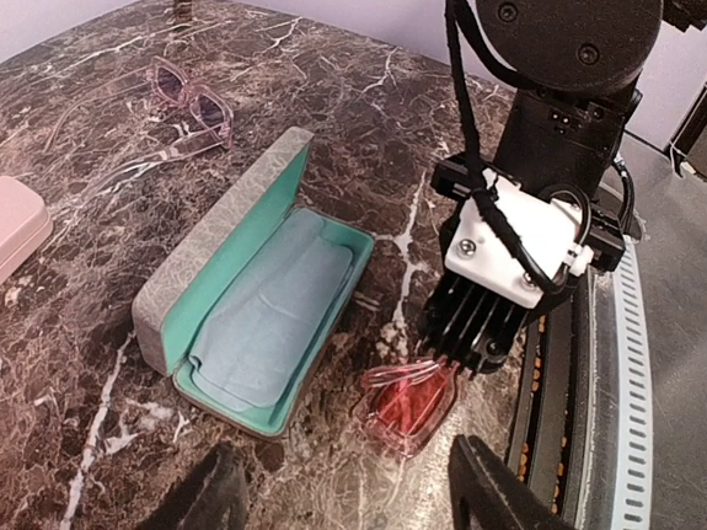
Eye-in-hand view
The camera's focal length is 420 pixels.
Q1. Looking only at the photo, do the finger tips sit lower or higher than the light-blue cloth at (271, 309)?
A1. Lower

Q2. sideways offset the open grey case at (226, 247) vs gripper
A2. 58 millimeters to the left

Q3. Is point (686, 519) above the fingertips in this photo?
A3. No

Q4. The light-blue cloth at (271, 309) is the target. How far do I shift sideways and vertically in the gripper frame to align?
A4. 45 millimeters to the left and 58 millimeters down

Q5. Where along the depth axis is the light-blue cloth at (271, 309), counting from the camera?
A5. About 257 millimeters

